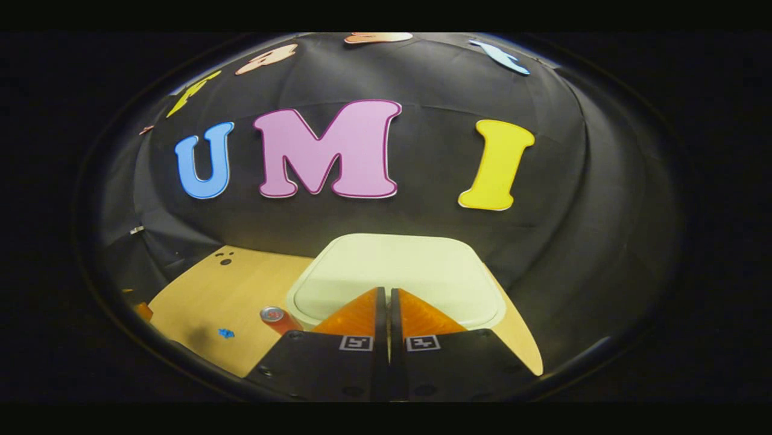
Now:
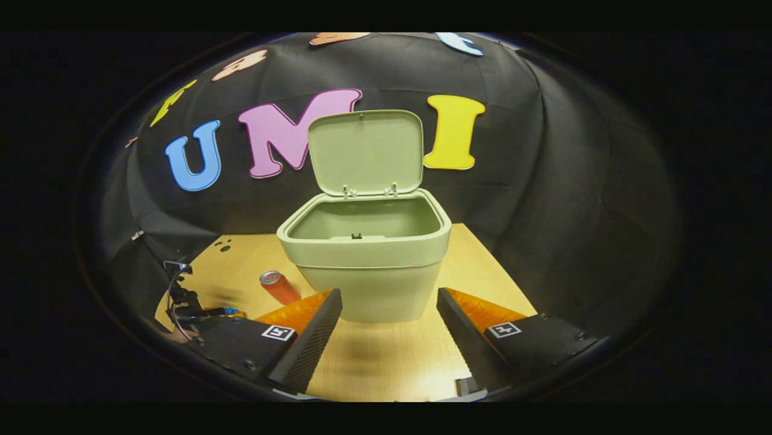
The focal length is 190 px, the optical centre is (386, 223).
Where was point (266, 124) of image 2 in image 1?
[285, 135]
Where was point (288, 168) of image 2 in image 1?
[304, 191]
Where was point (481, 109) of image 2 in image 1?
[531, 140]
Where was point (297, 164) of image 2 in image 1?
[314, 188]
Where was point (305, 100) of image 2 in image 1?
[333, 110]
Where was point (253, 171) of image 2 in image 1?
[264, 189]
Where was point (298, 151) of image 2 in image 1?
[317, 173]
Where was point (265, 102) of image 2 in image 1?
[287, 107]
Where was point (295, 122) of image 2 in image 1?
[318, 136]
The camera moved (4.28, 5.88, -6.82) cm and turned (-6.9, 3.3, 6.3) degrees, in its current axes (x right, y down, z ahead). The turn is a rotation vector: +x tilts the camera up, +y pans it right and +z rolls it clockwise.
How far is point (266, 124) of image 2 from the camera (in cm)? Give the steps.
Match in image 1: (285, 135)
Lens distortion: too large to triangulate
Depth: about 37.6 cm
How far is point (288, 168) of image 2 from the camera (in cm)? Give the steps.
Match in image 1: (304, 191)
Lens distortion: too large to triangulate
Depth: about 48.9 cm
